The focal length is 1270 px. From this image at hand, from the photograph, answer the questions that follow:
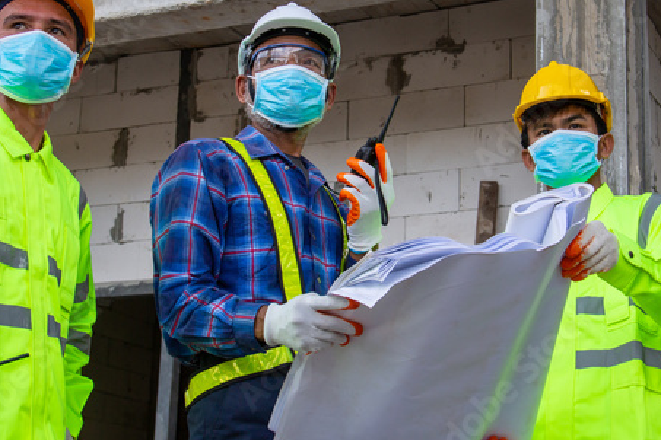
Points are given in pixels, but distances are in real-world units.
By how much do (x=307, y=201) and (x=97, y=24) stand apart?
159 inches

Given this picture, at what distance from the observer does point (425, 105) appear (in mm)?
7324

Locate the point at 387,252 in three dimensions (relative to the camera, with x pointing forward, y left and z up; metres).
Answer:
(2.45, -0.11, -0.06)

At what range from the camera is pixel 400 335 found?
8.36 ft

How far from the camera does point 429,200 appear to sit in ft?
23.3

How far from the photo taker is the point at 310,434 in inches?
99.9

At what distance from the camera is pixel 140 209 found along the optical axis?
26.6 ft

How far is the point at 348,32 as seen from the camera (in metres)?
7.77

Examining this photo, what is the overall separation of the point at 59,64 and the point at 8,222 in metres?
0.47

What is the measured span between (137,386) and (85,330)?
8.56m

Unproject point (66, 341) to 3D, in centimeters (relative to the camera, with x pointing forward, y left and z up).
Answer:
(308, 62, -29)

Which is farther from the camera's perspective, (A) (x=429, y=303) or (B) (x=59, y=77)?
(B) (x=59, y=77)

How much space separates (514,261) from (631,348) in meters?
0.81

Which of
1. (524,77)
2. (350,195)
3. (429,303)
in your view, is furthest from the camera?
(524,77)

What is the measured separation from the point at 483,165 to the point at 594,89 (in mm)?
3446

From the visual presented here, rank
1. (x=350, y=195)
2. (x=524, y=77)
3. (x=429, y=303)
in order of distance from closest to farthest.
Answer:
(x=429, y=303) → (x=350, y=195) → (x=524, y=77)

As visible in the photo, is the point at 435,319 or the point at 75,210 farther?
the point at 75,210

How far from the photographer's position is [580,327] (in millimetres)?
3312

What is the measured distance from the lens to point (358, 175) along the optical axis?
118 inches

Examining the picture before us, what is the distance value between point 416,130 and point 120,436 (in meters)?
5.18

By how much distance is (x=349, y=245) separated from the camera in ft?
9.91

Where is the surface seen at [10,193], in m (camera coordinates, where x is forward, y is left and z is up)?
(2.74, 0.68, 0.06)

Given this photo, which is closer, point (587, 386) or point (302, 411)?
point (302, 411)
